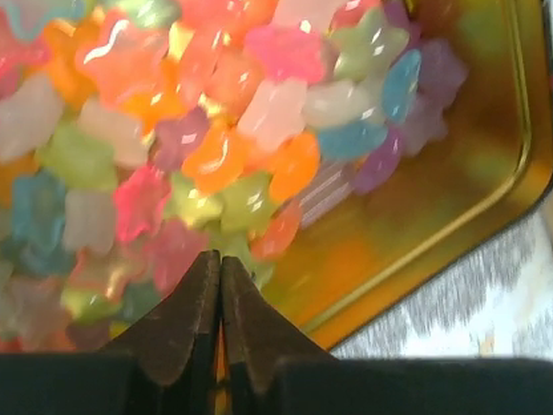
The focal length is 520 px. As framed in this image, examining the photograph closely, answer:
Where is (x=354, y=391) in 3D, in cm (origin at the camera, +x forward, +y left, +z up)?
(3.3, -0.5, -1.1)

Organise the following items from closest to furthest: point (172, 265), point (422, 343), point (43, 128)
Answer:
point (43, 128) → point (172, 265) → point (422, 343)

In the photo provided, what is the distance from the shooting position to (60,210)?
5.12 inches

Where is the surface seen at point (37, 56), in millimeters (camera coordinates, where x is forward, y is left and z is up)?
(115, 55, 35)

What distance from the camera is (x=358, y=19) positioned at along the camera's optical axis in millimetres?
139

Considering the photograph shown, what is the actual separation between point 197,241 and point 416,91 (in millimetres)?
75

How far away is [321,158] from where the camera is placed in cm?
15.1

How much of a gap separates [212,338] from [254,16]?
8.1 centimetres

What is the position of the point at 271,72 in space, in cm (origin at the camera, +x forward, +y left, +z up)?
(13.7, 0.1, 3.5)

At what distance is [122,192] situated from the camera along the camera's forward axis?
134 mm

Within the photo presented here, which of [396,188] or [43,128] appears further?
[396,188]

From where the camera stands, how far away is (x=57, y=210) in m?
0.130

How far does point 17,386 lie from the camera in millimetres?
31

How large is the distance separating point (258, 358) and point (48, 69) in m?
0.084

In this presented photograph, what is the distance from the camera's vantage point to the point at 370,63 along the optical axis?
0.145m

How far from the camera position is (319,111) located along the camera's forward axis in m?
0.145

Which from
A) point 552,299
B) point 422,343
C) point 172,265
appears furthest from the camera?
point 552,299

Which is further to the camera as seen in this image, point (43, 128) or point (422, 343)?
point (422, 343)

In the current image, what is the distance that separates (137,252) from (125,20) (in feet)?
0.199

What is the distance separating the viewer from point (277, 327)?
0.091 meters

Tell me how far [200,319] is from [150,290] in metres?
0.058

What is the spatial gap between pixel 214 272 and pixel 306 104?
0.052m
